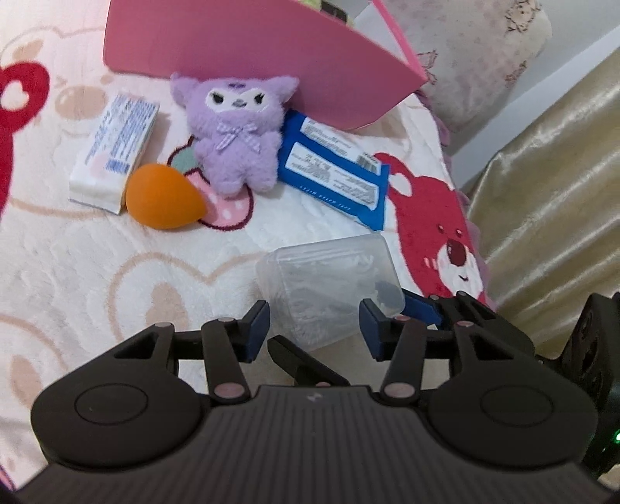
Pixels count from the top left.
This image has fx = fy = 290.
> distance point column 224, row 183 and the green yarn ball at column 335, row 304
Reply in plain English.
No green yarn ball in view, so I can't say.
> Identify whichever of the purple plush and point column 562, row 235 lies farther from the camera. Reply in plain English.
Of the two, the purple plush and point column 562, row 235, the farther is point column 562, row 235.
> Would the blue wipes pack be more than 12 cm from the camera in this shot?
yes
